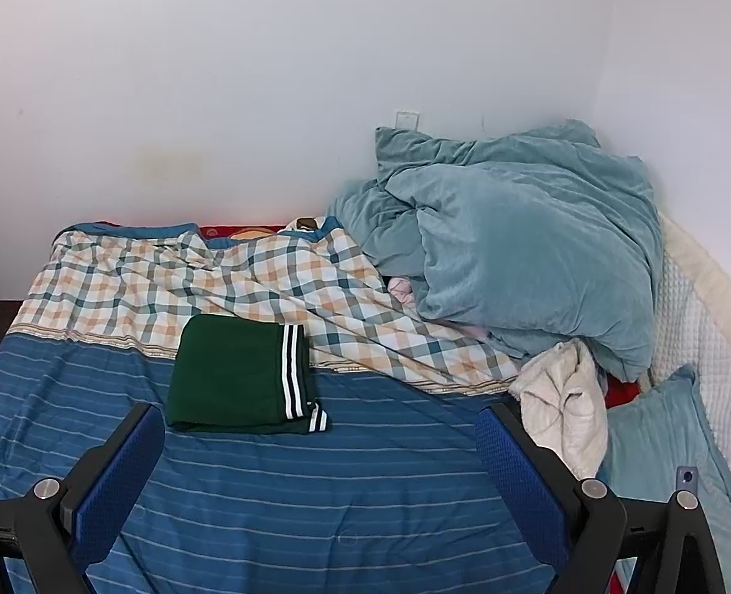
Question: What's the distance from my viewpoint to pixel (254, 206)?
Answer: Approximately 139.2cm.

Question: Quick one: the bed at pixel (321, 528) nearer the lens than pixel (340, 459)? Write 1 for yes and 0 for no.
Answer: 1

Question: I want to know how far pixel (502, 43) is from the camera.
Answer: Close to 108.1cm.

Question: Taking depth into account, what's the distance between pixel (340, 459) and the bed at pixel (321, 528)?
Answer: It comes to 17.3cm.

Question: how far pixel (164, 74) from pixel (502, 43)
Answer: Roughly 118.5cm.

Question: If I'm looking through this camera, how far away is pixel (576, 53)?
Answer: About 110.2cm from the camera.

Question: Quick one: depth of pixel (52, 317)?
Answer: 92.7cm.

